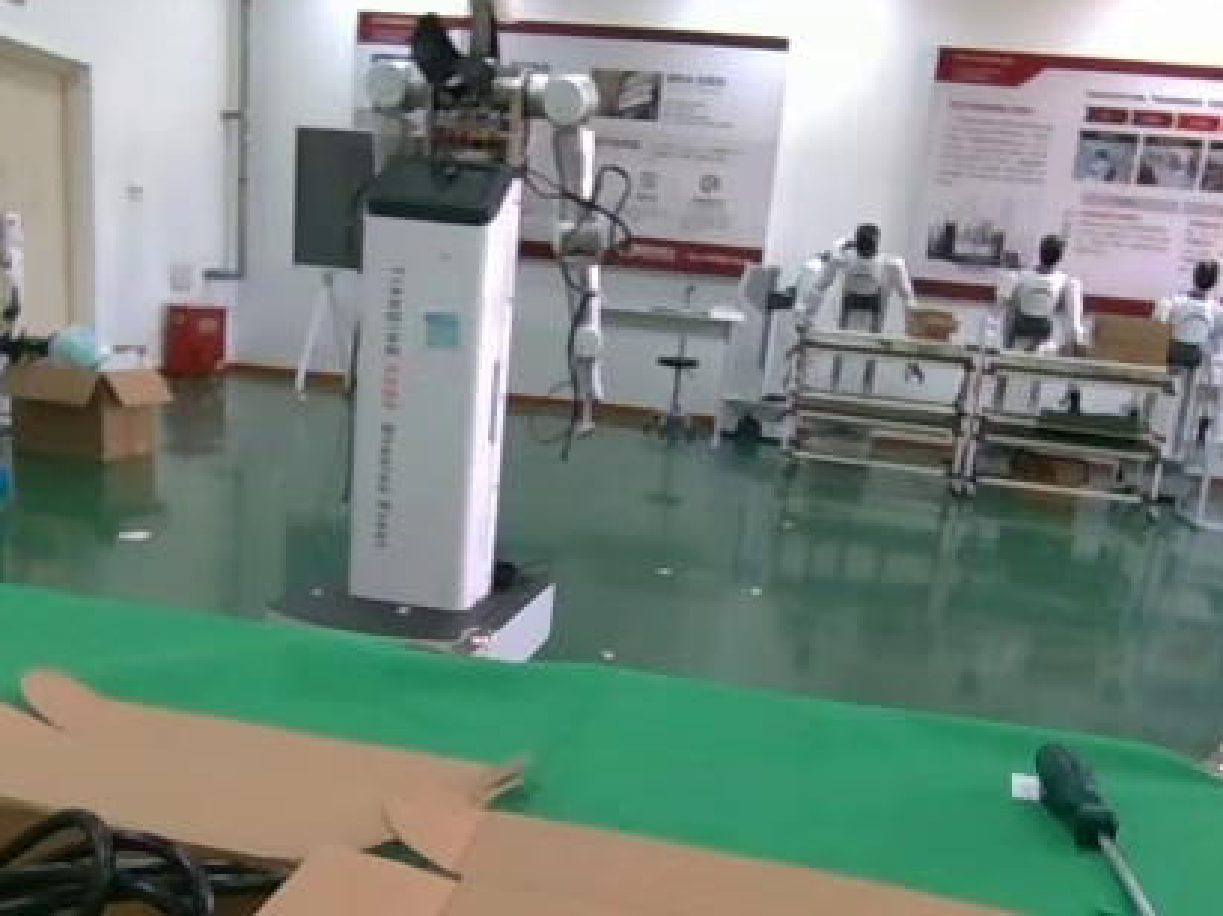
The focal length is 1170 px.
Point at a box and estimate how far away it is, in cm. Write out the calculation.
Pixel: (1126, 340)
Edges: (1092, 335), (1169, 345)
Size in pixels = sqrt((1169 - 1092)^2 + (345 - 335)^2) = 78 px
Actual size: about 36.8 cm
Distance = focal length * actual size / size in pixels = 1170 * 36.8 / 78 = 552.0 cm
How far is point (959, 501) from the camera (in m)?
5.714
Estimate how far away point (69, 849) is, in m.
0.416
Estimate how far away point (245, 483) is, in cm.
486.3
